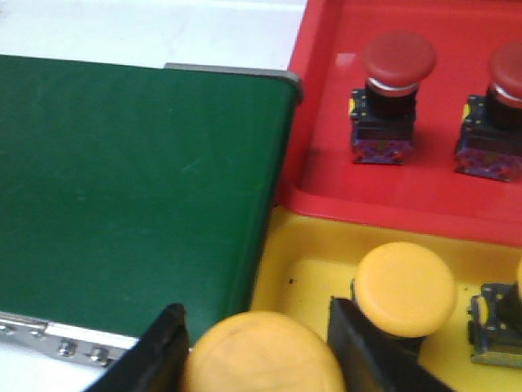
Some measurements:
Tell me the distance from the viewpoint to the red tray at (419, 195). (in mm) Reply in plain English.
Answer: The red tray at (419, 195) sits 284 millimetres from the camera.
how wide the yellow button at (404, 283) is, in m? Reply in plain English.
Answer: Measured across, the yellow button at (404, 283) comes to 0.037 metres.
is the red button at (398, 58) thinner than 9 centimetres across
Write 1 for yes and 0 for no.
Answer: 1
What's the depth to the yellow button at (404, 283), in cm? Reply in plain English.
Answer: The z-distance from the camera to the yellow button at (404, 283) is 17.7 centimetres.
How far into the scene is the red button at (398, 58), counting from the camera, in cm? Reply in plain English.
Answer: Looking through the camera, the red button at (398, 58) is about 23.9 centimetres away.
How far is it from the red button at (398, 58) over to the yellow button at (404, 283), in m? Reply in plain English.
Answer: The distance of the red button at (398, 58) from the yellow button at (404, 283) is about 0.125 metres.
